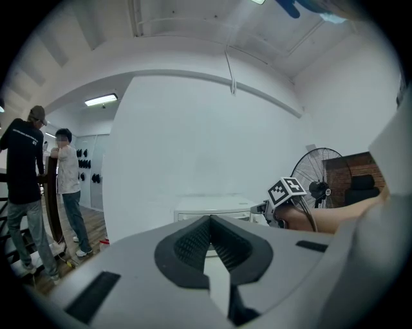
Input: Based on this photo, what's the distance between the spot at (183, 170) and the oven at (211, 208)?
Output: 339 millimeters
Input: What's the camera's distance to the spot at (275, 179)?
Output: 802 millimeters
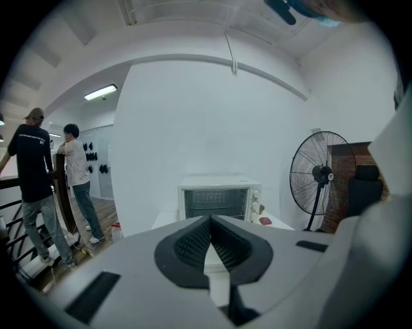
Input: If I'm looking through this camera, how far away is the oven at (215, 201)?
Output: 683 millimeters
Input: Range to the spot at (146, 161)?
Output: 628 millimeters
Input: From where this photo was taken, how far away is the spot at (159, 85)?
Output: 604 millimeters
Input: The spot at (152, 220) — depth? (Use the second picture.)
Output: 644 millimeters
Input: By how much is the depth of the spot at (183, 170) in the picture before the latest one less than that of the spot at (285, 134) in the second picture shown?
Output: 163 millimeters
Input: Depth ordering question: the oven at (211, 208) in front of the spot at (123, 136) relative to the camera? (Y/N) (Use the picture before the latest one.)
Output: Y
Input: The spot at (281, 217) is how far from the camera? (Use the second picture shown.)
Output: 847 millimeters
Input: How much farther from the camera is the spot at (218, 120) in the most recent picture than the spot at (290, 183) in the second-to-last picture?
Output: 469 millimeters
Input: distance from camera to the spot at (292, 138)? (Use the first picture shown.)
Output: 938 millimeters
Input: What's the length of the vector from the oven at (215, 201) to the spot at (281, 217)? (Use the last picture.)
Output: 840 millimeters
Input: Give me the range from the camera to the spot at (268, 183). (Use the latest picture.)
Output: 790 millimeters
